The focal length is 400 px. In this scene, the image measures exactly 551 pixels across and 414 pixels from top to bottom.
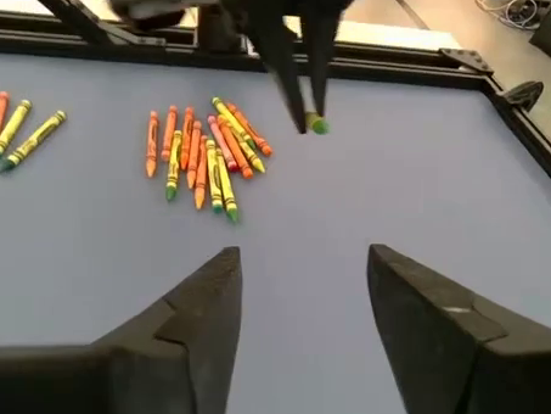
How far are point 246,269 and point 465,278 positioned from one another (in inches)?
7.03

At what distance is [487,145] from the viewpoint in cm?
46.2

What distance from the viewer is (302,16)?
20.6cm

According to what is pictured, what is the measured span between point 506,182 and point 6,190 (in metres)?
0.474

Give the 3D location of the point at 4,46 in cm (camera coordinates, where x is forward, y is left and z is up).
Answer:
(44.5, 31.6, 18.6)

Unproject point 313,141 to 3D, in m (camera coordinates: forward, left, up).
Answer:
(0.418, -0.040, 0.069)

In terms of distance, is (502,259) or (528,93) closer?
(502,259)

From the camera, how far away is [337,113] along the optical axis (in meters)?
0.462

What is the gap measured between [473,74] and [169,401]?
0.610 metres

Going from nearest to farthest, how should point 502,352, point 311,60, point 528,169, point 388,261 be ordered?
point 502,352 < point 388,261 < point 311,60 < point 528,169

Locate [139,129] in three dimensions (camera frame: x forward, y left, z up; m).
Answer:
(0.391, 0.137, 0.077)

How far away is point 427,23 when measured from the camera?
3.048 metres

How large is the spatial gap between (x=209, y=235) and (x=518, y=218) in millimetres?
294

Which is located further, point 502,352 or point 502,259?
point 502,259

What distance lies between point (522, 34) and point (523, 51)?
0.348m

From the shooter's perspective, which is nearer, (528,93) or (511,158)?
(511,158)

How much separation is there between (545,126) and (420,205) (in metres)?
2.368

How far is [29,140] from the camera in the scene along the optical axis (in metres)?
0.346

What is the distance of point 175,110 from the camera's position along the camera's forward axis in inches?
16.19

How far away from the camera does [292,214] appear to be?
343 millimetres

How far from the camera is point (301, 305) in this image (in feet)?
0.938

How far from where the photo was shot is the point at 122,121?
39.6 cm

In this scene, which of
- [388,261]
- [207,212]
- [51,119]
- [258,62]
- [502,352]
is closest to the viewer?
[502,352]
